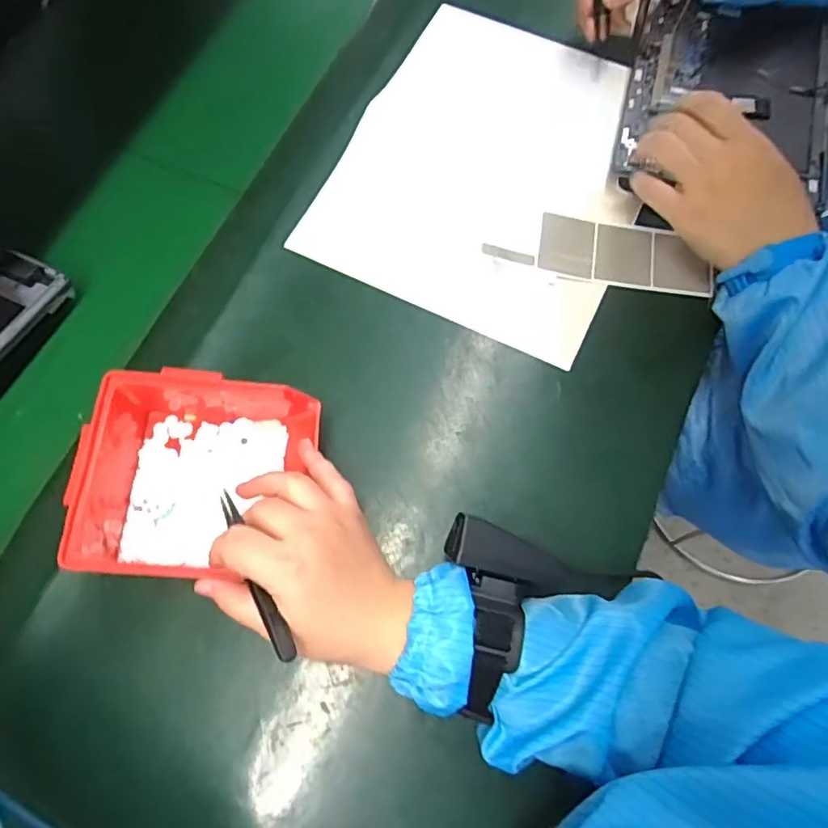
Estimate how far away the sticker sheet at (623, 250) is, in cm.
47.7
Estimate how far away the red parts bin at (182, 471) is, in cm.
38.2
